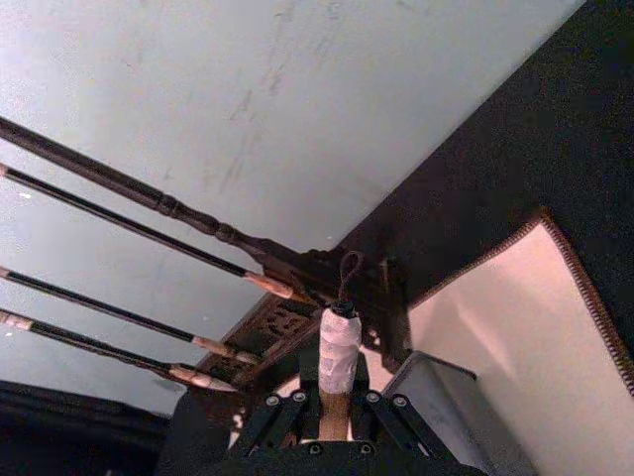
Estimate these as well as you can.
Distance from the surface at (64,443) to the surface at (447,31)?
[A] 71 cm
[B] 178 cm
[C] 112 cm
[C] 112 cm
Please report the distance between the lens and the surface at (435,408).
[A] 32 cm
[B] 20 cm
[B] 20 cm
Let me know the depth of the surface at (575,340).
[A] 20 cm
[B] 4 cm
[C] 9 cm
[A] 20 cm
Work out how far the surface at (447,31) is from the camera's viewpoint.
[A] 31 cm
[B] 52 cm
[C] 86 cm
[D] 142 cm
[A] 31 cm
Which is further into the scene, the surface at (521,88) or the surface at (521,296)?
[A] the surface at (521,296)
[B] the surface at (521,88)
[B] the surface at (521,88)
